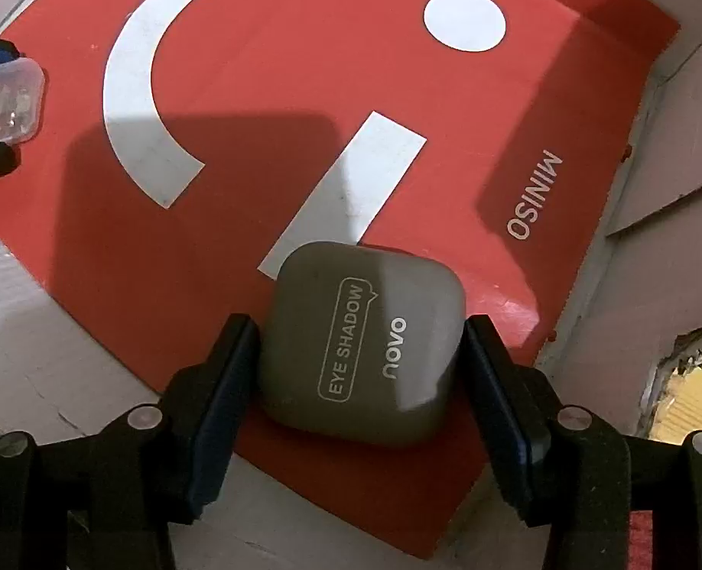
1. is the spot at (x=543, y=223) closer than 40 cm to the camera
Yes.
